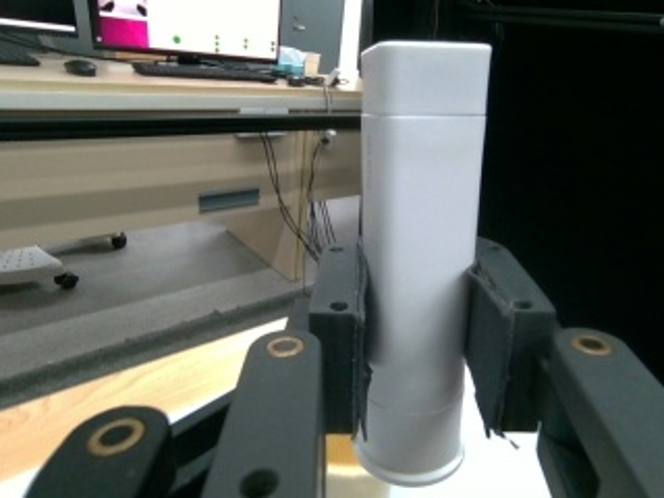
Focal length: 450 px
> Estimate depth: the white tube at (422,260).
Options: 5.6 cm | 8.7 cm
8.7 cm
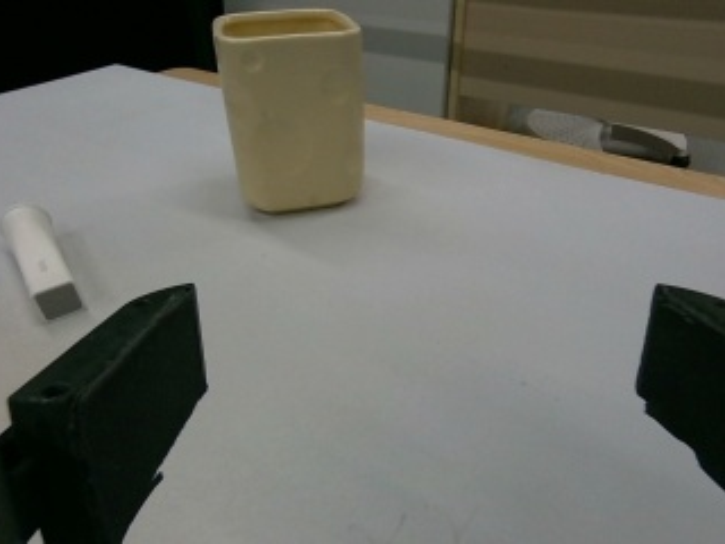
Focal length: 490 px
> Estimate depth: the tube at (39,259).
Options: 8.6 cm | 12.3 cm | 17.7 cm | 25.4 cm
25.4 cm
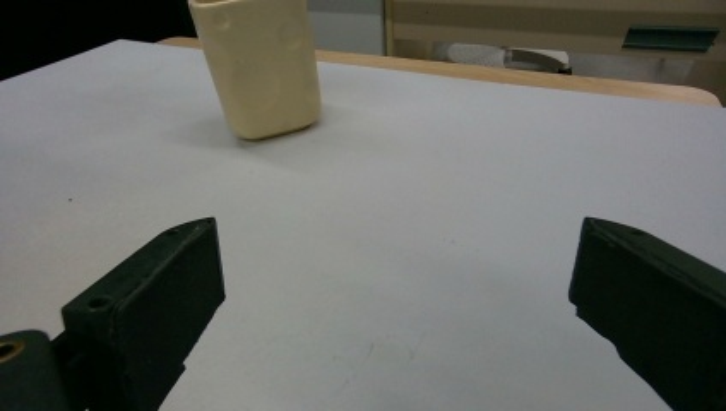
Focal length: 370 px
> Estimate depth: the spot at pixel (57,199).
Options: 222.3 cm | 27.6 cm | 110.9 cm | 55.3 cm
27.6 cm
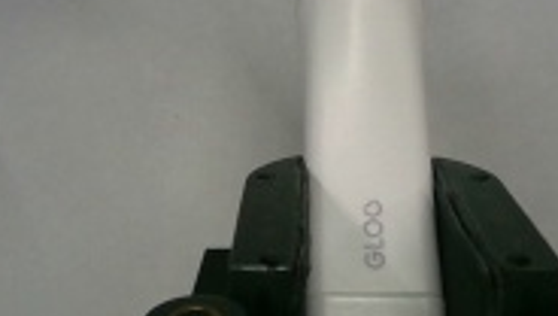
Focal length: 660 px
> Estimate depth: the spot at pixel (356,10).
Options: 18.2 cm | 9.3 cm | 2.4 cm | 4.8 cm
9.3 cm
